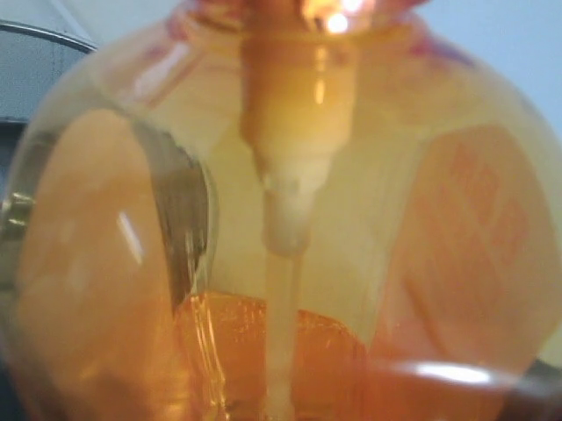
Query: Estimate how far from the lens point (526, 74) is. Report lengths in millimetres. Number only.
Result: 367
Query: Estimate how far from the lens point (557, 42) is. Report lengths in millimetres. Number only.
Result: 343
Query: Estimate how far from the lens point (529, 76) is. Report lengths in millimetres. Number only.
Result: 365
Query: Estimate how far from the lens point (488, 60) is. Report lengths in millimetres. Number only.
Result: 384
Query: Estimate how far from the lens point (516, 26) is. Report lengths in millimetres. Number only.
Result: 360
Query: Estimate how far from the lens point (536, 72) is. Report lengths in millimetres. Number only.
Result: 361
